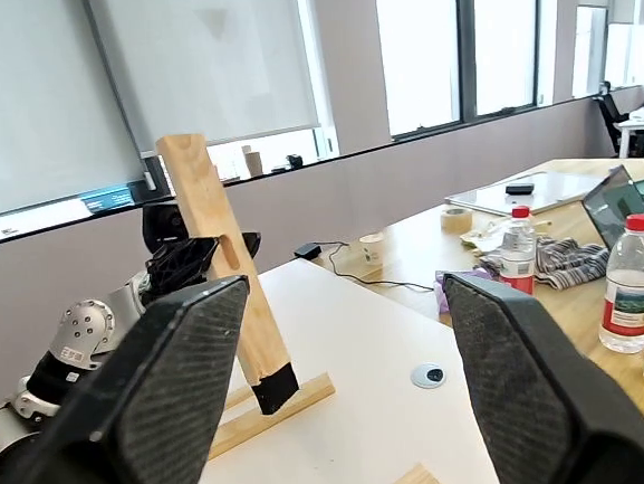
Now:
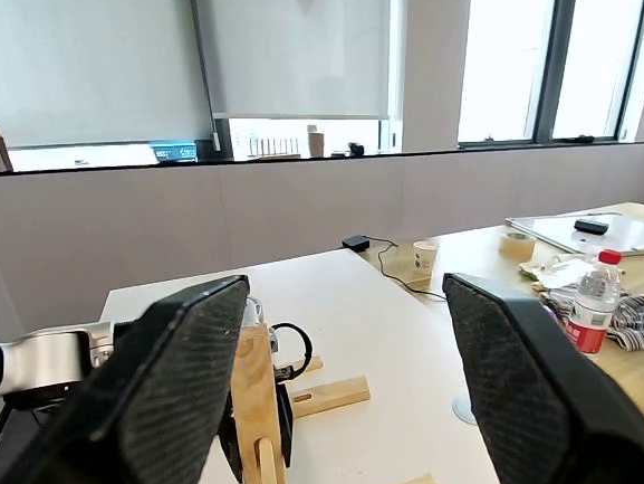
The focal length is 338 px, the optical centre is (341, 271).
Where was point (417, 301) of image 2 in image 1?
[373, 292]
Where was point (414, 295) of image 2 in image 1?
[369, 287]
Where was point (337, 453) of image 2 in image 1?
[309, 449]
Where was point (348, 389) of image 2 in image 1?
[313, 388]
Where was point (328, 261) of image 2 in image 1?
[286, 273]
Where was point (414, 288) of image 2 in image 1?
[368, 281]
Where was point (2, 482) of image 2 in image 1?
on the gripper
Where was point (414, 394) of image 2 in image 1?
[376, 377]
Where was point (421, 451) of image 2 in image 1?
[386, 426]
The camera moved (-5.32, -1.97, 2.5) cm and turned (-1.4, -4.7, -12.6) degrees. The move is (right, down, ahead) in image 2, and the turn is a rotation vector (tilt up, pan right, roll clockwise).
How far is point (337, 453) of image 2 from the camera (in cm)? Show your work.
Match in image 1: (309, 449)
Lens distortion: small
Without the rotation = (309, 449) rotated by (1.4, 4.7, 12.6) degrees = (301, 429)
Shift in x = 301 - 337 = -36 px
Pixels from centre = 301 - 341 = -40 px
Depth = (focal length * move right - pixels from centre * move ahead) / shift = (338 * (-5.32) - (-40) * 2.5) / (-36) = (-1798.16 - (-100)) / (-36) = -1698.16 / (-36) = 47.2 cm
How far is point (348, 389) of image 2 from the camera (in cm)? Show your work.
Match in image 1: (313, 388)
Lens distortion: small
Without the rotation = (313, 388) rotated by (1.4, 4.7, 12.6) degrees = (317, 372)
Shift in x = 317 - 348 = -31 px
Pixels from centre = 317 - 341 = -24 px
Depth = (focal length * move right - pixels from centre * move ahead) / shift = (338 * (-5.32) - (-24) * 2.5) / (-31) = (-1798.16 - (-60)) / (-31) = -1738.16 / (-31) = 56.1 cm
